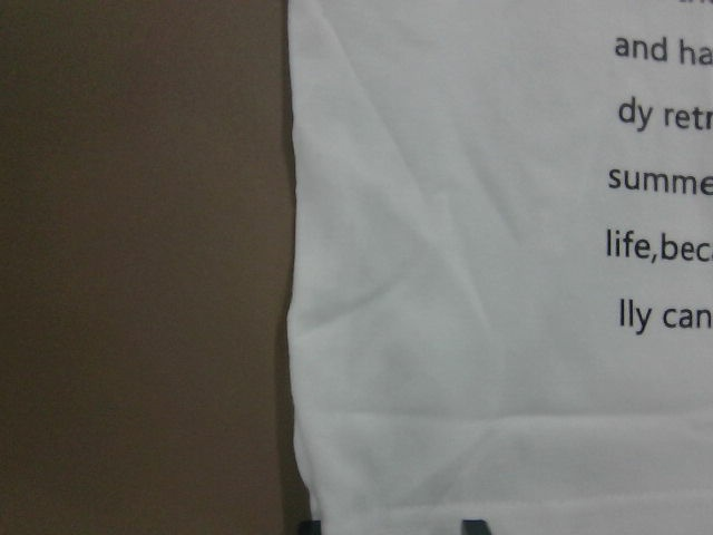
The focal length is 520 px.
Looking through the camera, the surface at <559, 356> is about 16.6 cm away.
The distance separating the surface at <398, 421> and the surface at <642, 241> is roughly 10.1 cm.
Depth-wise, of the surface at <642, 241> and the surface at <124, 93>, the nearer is the surface at <124, 93>.
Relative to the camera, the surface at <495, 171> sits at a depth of 16.5 cm.
